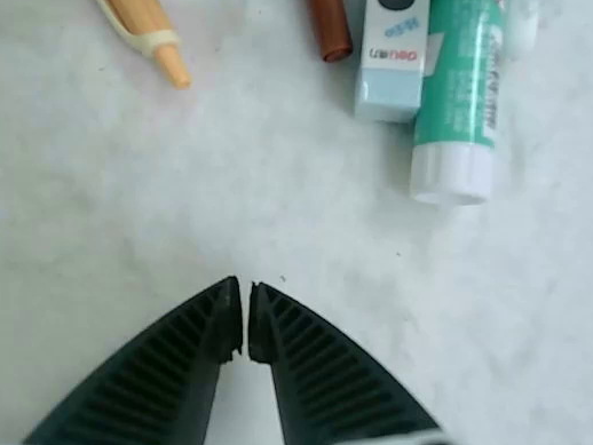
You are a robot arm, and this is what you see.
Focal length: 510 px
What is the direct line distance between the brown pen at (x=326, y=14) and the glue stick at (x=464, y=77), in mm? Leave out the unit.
39
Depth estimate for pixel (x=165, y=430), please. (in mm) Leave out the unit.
84
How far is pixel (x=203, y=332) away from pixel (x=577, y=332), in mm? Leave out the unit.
94
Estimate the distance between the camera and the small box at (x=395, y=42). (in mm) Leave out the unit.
123
